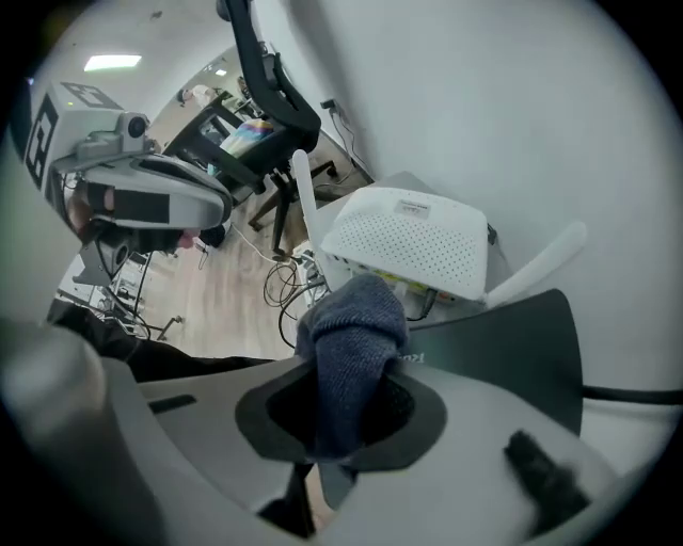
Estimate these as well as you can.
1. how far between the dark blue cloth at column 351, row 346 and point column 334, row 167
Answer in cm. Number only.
111.7
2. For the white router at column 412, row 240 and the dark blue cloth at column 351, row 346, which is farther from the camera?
white router
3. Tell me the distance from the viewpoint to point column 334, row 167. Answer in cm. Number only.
93.1
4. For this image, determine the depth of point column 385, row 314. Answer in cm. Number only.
8.2
